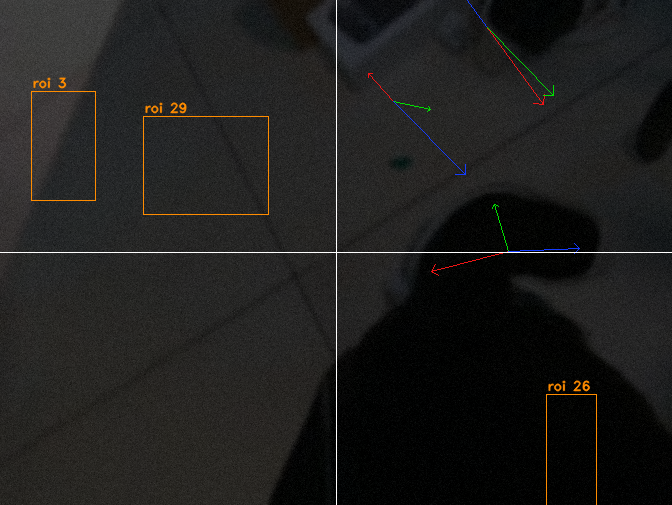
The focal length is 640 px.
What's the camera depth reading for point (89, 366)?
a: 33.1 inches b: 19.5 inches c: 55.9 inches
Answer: a
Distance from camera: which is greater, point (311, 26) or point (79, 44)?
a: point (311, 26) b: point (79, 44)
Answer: b
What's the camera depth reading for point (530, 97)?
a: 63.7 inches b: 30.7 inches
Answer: b
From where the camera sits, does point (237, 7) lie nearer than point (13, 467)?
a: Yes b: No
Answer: b
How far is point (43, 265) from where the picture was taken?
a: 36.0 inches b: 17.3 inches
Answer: a
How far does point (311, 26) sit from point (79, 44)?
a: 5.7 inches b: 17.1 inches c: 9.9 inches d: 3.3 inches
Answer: b
